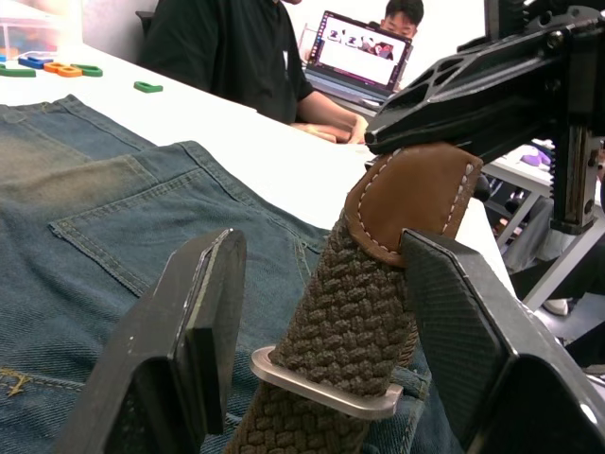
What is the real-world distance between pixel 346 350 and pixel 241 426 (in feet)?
0.13

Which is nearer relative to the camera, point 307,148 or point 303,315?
point 303,315

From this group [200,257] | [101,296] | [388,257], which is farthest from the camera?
[101,296]

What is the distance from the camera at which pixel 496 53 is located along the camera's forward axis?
0.12 meters

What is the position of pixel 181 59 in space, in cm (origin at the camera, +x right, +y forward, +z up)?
(-25.7, 80.4, 36.2)

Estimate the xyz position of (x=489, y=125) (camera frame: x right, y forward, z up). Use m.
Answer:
(0.064, 0.123, 0.034)

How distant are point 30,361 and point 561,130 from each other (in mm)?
243

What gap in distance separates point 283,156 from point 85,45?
52.1 cm

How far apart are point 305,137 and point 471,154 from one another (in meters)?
0.54

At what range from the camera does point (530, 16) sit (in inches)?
5.49

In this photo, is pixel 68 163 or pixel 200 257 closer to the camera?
pixel 200 257

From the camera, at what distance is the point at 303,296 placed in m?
0.11

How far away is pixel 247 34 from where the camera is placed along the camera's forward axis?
837 millimetres

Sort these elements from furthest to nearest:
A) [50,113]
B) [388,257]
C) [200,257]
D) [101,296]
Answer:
[50,113], [101,296], [388,257], [200,257]

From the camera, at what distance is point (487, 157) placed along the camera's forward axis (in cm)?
13.3

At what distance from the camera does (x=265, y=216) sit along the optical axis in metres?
0.35

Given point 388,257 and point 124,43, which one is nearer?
point 388,257

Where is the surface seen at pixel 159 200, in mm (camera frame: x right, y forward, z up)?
(-120, 318, 21)

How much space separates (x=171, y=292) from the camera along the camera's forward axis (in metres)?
0.07

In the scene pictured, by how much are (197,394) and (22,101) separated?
50.7cm

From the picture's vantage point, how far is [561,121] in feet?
0.41

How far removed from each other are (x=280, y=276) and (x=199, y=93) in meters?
0.54

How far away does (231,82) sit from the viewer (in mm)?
865
